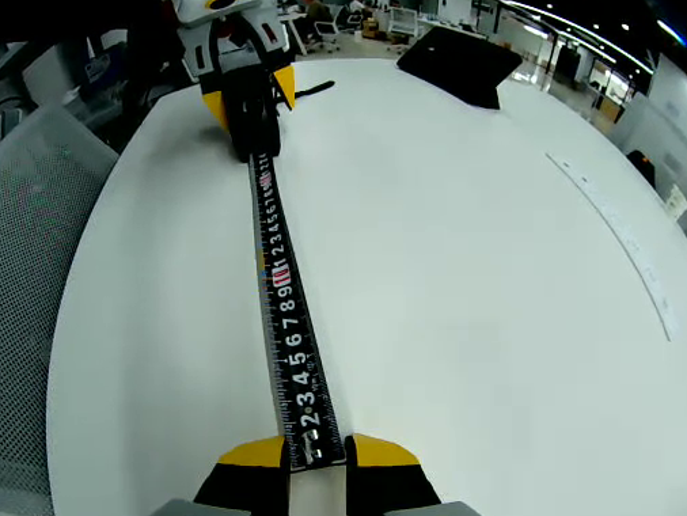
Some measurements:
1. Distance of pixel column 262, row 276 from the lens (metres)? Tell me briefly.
About 0.169m.
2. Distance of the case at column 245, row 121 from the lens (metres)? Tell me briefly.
About 0.238m.
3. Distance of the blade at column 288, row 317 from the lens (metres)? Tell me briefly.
About 0.150m.
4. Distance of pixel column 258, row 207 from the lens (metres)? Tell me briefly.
About 0.207m.
